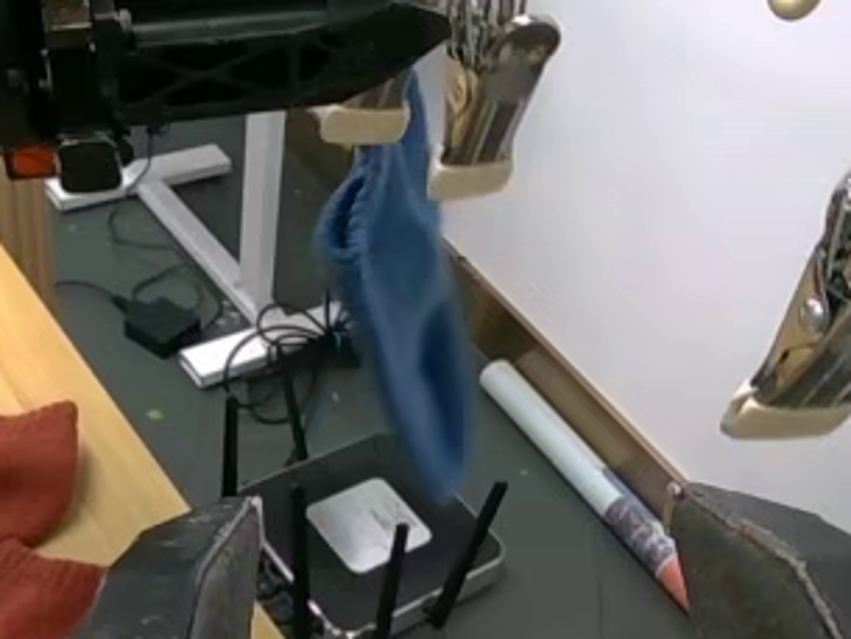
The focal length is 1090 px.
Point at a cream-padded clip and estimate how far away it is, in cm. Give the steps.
Position in the image: (749, 419)
Endpoints: (726, 407), (836, 428)
Size in the image = √((836 - 726)² + (428 - 407)²) = 112 px
Actual size ≈ 2.5 cm
Distance = focal length · actual size / size in the image = 1090 · 2.5 / 112 = 24.3 cm
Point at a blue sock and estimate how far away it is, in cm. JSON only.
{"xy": [383, 219], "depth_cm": 30.0}
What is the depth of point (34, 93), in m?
0.232
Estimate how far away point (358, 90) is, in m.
0.256
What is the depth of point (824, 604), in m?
0.073
